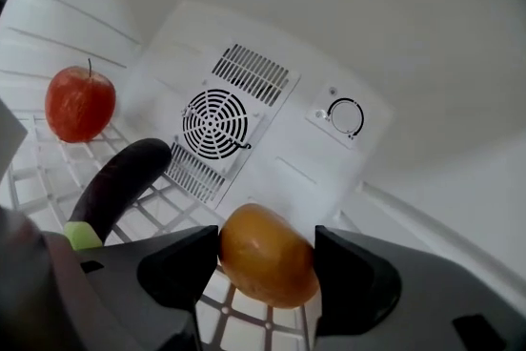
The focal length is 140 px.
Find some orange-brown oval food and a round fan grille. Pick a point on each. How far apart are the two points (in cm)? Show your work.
Orange-brown oval food: pixel (265, 254), depth ≈ 7.8 cm
Round fan grille: pixel (216, 119), depth ≈ 15.5 cm
Offset across the image ≈ 11.3 cm
Depth offset = 15.5 - 7.8 = 7.7 cm
Distance = √(offset across the image² + depth offset²) = √(11.3² + 7.7²) = 13.7 cm
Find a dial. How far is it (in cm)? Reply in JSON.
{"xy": [346, 117], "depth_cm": 14.7}
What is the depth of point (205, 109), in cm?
15.6
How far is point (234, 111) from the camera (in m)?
0.154
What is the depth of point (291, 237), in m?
0.087
